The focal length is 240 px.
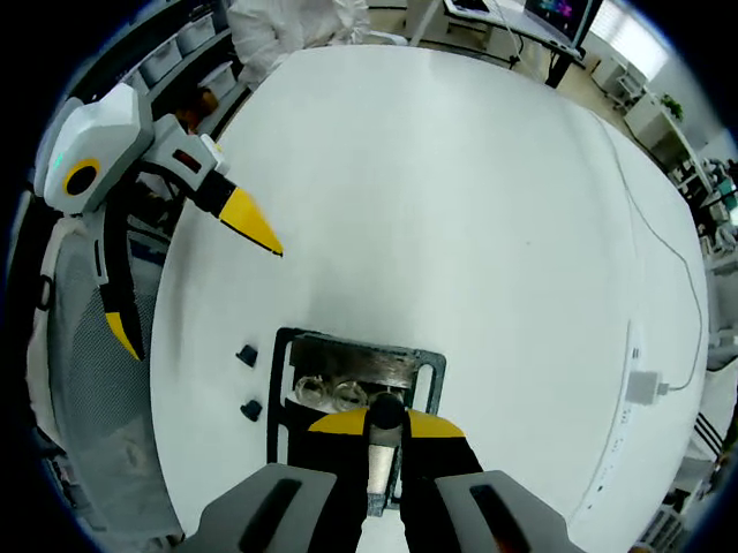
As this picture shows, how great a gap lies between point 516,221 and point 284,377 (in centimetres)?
25.3

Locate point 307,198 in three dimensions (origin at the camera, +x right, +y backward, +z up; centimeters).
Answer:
(-6.9, -21.1, 8.8)

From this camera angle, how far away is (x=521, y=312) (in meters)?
0.190

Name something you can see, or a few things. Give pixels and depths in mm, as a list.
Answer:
- vials (311, 394): 136 mm
- grey rubber stopper (386, 414): 117 mm

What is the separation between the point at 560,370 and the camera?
180mm

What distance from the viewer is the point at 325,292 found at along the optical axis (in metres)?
0.195

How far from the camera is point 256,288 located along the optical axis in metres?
0.197

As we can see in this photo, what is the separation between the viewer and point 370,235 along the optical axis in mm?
203

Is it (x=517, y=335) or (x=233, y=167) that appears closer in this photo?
(x=517, y=335)

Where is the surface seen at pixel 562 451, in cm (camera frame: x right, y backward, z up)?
(19.3, -16.3, -16.9)

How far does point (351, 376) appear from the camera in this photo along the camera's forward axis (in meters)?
0.142

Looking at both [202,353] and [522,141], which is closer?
[202,353]

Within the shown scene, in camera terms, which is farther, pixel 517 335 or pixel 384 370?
pixel 517 335

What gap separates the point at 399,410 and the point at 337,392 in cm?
4.0

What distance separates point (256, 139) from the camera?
230 mm

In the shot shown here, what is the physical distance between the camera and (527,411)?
174 mm

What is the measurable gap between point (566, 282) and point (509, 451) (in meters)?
0.173

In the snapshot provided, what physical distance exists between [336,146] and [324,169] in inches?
1.32
